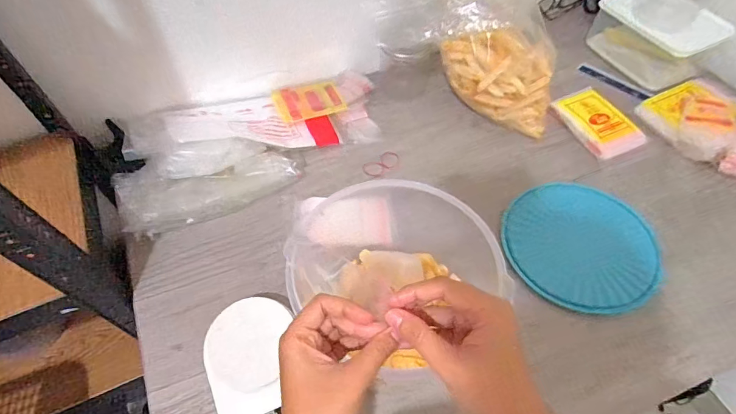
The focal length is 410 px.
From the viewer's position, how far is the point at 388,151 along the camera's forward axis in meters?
0.74

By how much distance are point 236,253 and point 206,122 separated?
234mm

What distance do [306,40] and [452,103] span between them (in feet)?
1.02

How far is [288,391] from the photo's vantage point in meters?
0.27

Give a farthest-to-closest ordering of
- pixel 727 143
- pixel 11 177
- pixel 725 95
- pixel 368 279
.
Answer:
pixel 725 95 > pixel 727 143 > pixel 11 177 > pixel 368 279

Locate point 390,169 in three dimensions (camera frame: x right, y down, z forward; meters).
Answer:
(0.035, -0.064, 0.718)

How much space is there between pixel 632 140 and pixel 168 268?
2.542ft

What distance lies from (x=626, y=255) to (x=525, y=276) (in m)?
0.14

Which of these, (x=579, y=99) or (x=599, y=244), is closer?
(x=599, y=244)

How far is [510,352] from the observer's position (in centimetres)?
26.7

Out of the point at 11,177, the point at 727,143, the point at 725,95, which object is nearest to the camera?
the point at 11,177

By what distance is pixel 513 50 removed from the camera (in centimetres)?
69.9

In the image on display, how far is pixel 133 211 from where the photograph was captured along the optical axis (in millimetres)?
608

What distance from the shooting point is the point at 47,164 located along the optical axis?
0.61 metres

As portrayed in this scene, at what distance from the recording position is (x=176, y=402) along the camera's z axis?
49.6 cm

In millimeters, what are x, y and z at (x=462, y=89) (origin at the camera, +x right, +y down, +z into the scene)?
(157, -198, 730)

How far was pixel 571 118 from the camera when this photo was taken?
75.5 cm

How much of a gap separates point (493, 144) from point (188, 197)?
518 mm

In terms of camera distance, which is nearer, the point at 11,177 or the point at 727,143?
the point at 11,177

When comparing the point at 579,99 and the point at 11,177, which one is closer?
the point at 11,177

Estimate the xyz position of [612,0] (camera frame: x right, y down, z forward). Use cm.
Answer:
(44.7, -38.0, 83.1)

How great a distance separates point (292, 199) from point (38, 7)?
0.43 meters

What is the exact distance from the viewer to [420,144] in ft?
2.46
